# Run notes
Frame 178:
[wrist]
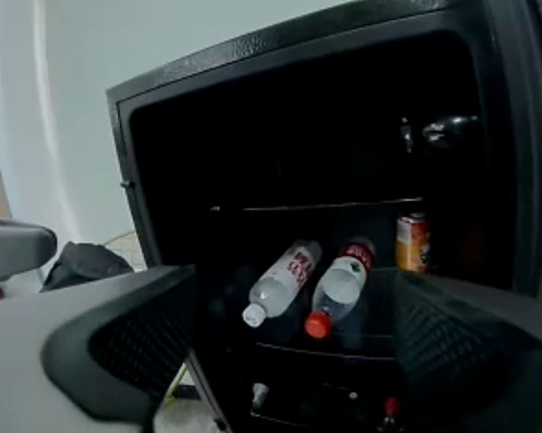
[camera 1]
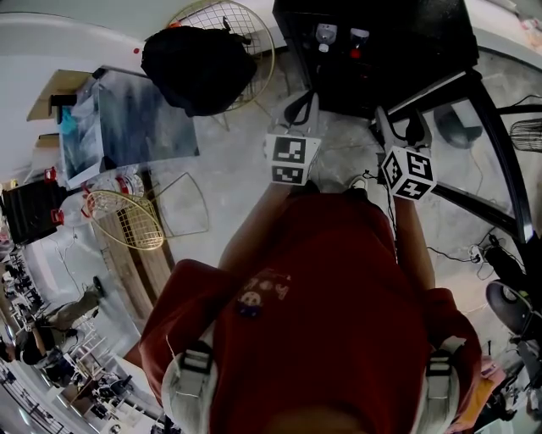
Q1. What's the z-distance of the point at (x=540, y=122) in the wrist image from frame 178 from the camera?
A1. Around 8.5 centimeters.

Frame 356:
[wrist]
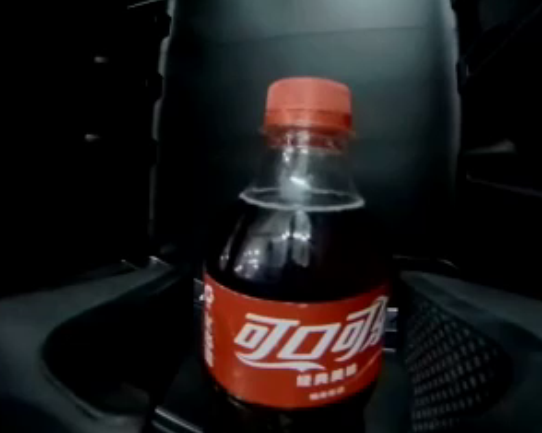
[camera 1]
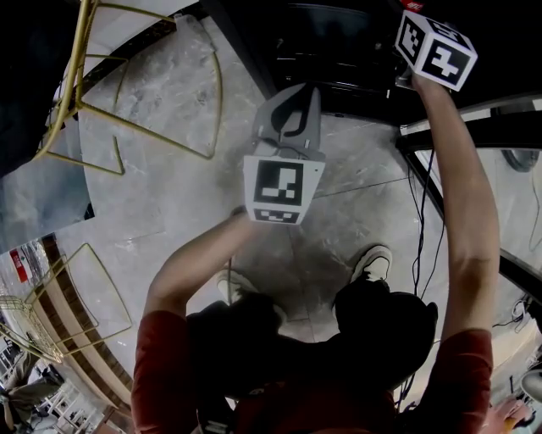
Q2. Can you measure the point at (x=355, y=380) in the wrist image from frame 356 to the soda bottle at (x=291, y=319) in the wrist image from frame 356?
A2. I'd say 3.0 centimeters.

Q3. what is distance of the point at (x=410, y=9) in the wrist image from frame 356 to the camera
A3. The point at (x=410, y=9) in the wrist image from frame 356 sits about 16.2 centimeters away.

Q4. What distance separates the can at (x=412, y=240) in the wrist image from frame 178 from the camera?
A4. The camera is 44.9 centimeters from the can at (x=412, y=240) in the wrist image from frame 178.

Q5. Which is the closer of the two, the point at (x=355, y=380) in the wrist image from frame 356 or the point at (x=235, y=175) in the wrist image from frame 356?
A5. Should be the point at (x=355, y=380) in the wrist image from frame 356.

